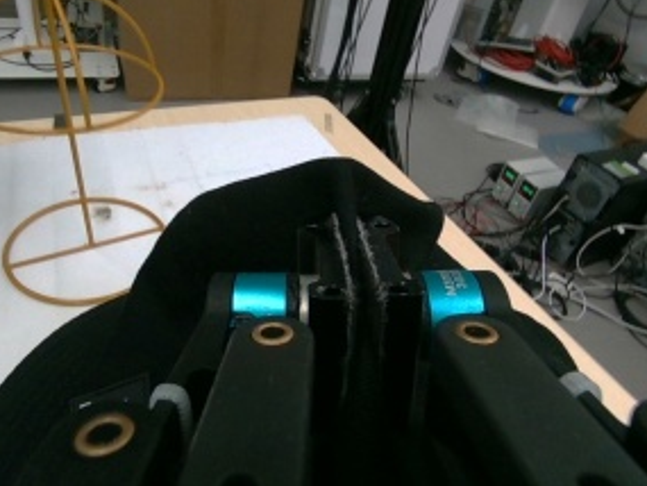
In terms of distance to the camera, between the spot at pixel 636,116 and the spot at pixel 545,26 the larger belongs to the spot at pixel 545,26.
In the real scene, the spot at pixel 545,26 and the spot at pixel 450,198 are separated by 1.62 metres, point to point.
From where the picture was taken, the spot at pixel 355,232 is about 0.10 metres away.
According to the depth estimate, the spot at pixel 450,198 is 1.94 metres from the camera.
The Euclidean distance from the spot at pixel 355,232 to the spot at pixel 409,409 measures 0.04 metres.
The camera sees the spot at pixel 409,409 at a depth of 0.08 metres.
